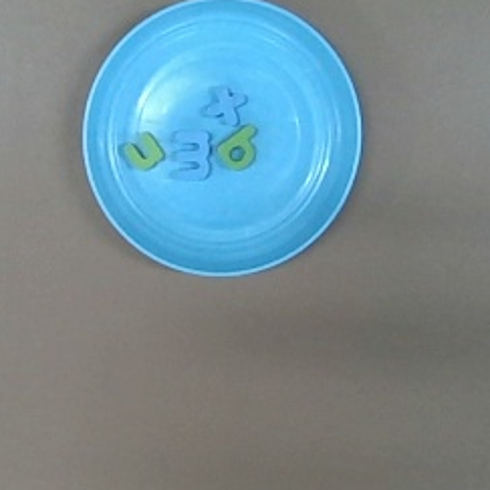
The distance from the camera to the blue plate seen at (220, 117) comes out to 577 millimeters.
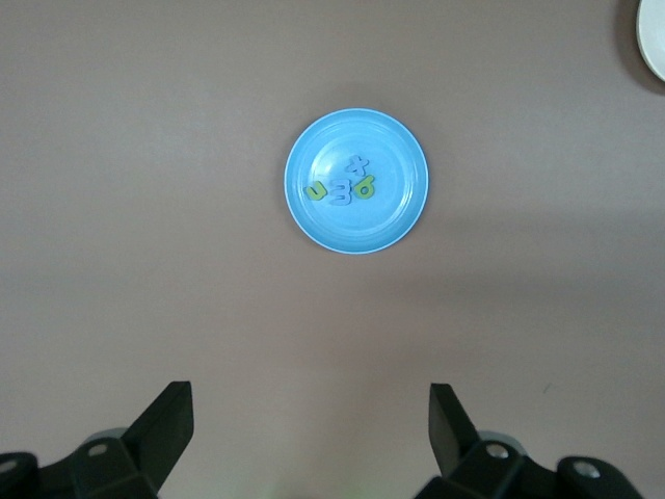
The distance from the camera to the blue plate seen at (356, 181) comes out to 576 millimeters.
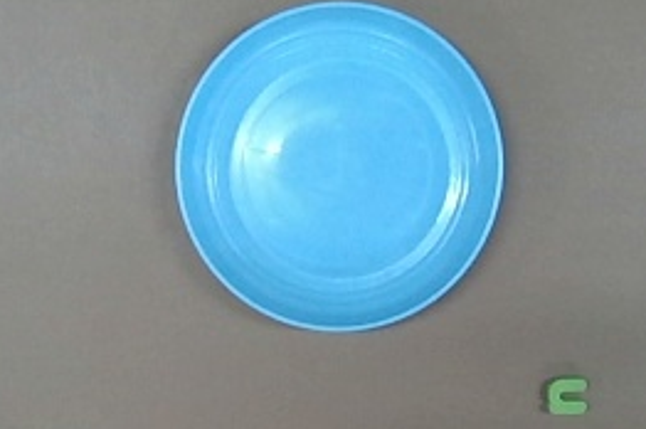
The distance from the camera to the blue plate seen at (341, 136) comes out to 599 millimeters.
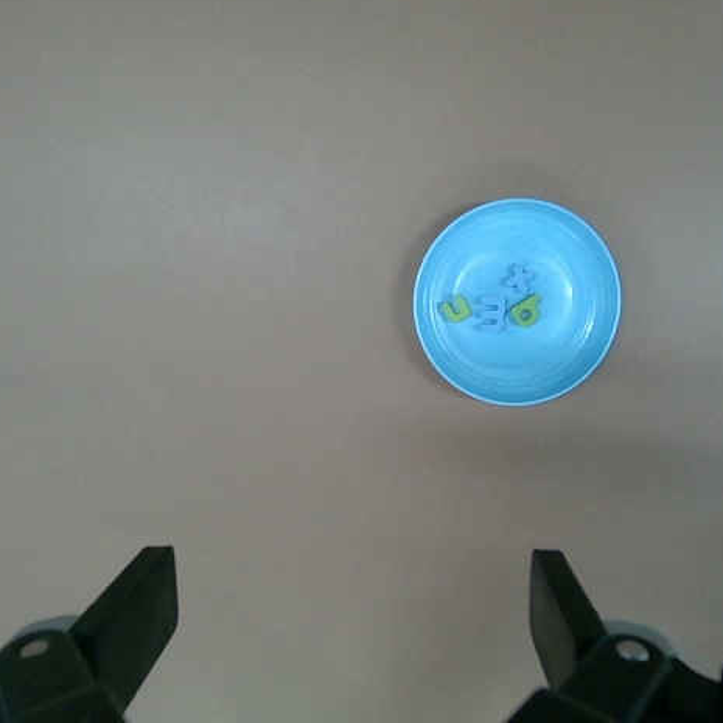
The distance from the camera to the blue plate seen at (518, 283) comes out to 597 millimeters.
